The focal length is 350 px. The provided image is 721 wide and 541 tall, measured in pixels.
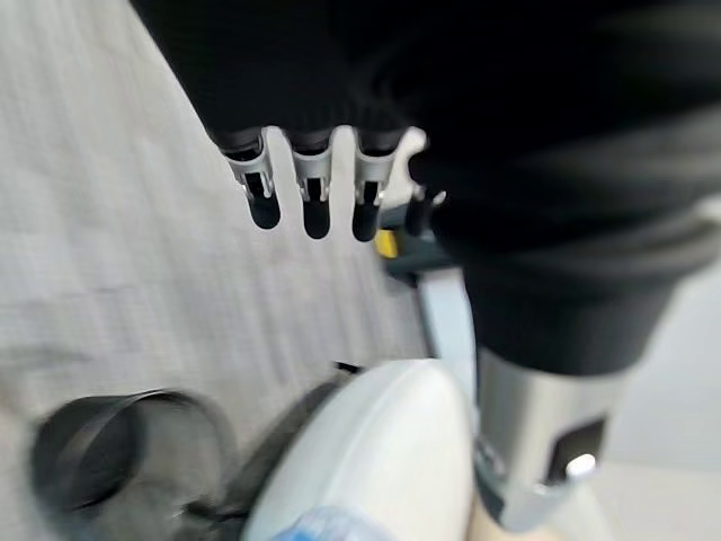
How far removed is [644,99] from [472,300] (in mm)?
37

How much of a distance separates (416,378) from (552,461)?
0.694 metres

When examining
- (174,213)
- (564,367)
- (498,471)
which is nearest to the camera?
(564,367)

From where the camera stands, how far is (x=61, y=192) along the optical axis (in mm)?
563

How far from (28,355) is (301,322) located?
20.70 inches

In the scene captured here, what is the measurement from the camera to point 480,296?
6.2 centimetres

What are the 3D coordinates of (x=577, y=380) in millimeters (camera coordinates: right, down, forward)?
(36, 16, 61)

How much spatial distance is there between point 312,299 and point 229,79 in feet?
2.949

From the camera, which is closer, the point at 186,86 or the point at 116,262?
the point at 186,86

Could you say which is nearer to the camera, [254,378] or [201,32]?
[201,32]

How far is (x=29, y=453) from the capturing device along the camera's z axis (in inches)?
19.30

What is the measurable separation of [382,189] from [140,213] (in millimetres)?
661

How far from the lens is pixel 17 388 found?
48.9cm

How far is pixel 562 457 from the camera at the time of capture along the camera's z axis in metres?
0.081

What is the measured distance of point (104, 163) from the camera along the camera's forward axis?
0.620 m

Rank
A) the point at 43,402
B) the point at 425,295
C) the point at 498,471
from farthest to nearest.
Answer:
1. the point at 425,295
2. the point at 43,402
3. the point at 498,471

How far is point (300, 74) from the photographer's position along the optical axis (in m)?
0.072

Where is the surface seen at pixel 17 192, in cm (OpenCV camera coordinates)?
(-51.8, -14.6, 51.8)

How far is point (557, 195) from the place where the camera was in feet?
0.156

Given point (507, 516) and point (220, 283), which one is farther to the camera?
point (220, 283)

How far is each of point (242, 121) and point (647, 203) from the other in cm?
9.0

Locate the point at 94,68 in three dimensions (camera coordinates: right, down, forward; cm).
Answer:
(-49.4, -40.2, 63.3)

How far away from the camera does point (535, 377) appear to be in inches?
2.53
